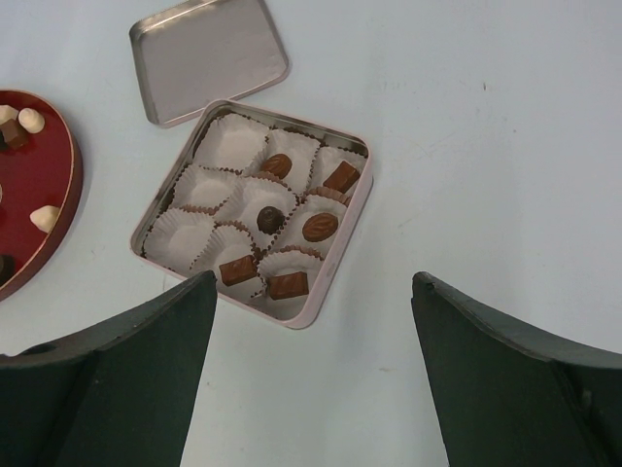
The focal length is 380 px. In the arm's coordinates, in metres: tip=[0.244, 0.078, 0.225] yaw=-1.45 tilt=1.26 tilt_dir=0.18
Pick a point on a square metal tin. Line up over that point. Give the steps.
Square metal tin: at (361, 204)
Spot straight below the gripper: (355, 338)
Gap right in the image ≈ 0.012 m
Gap up in the image ≈ 0.121 m
Image right, in the arm's axes = (cos(yaw), sin(yaw)) = (cos(-1.45), sin(-1.45)) = (0.121, -0.993)
Image up, in the arm's axes = (-sin(yaw), cos(yaw)) = (0.993, 0.121)
Move = gap right × image right + gap up × image up = 0.012 × (0.121, -0.993) + 0.121 × (0.993, 0.121) = (0.122, 0.003) m
Goal = tip + move = (0.244, 0.078) + (0.122, 0.003) = (0.366, 0.081) m
Length of the move = √(0.122² + 0.003²) = 0.122 m
Lined up before the move (within 0.02 m)? 0.122 ≥ 0.02, so no
